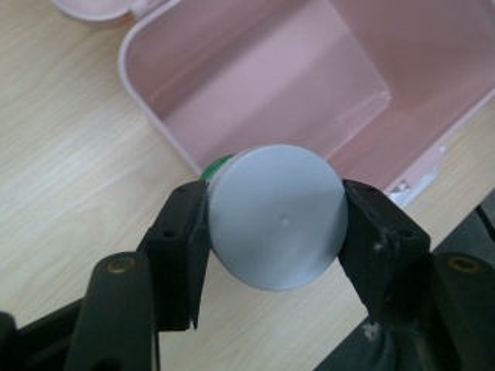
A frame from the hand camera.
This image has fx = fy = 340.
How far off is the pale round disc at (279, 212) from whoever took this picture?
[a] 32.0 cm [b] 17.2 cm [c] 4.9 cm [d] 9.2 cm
d
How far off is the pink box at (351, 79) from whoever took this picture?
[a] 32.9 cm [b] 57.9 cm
a
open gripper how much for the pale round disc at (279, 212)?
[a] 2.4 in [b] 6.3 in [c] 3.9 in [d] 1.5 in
d
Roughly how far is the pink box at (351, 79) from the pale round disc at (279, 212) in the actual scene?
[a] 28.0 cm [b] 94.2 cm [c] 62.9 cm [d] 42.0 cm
a
